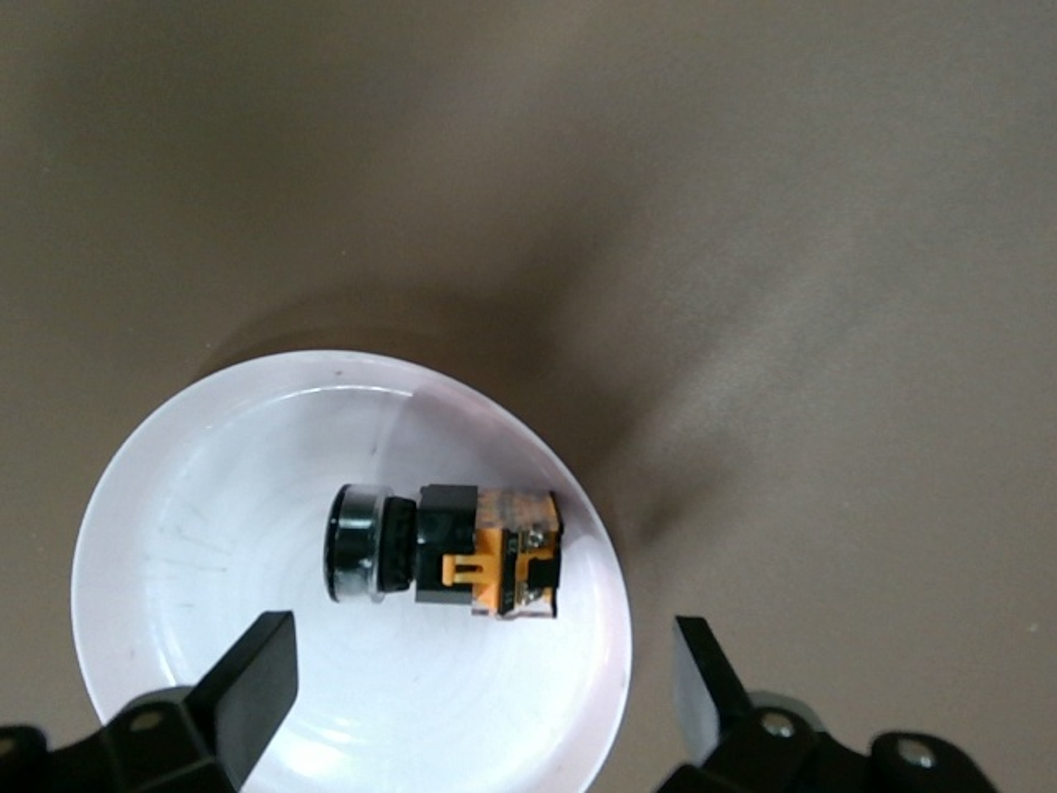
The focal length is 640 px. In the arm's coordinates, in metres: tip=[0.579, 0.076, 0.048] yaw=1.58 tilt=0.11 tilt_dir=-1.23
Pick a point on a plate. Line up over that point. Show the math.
Plate: pixel (420, 698)
Where the gripper would land: (498, 606)
Offset right in the image ≈ -0.033 m
Offset up in the image ≈ -0.053 m
Image right, in the arm's axes = (cos(yaw), sin(yaw)) = (cos(1.58), sin(1.58)) = (-0.009, 1.000)
Image up, in the arm's axes = (-sin(yaw), cos(yaw)) = (-1.000, -0.009)
Move = offset right × image right + offset up × image up = -0.033 × (-0.009, 1.000) + (-0.053) × (-1.000, -0.009) = (0.053, -0.033) m
Target = tip + move = (0.579, 0.076) + (0.053, -0.033) = (0.632, 0.043) m
Distance to move = √(0.053² + (-0.033)²) = 0.062 m
Lined up to begin with (within 0.02 m)? 0.062 ≥ 0.02, so no
